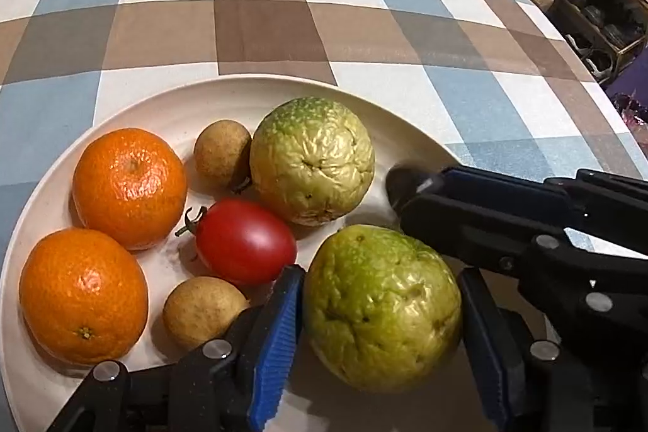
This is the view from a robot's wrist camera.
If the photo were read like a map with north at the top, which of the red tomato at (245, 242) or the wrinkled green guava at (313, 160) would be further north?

the wrinkled green guava

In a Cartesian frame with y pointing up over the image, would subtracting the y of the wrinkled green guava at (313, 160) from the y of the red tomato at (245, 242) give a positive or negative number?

negative

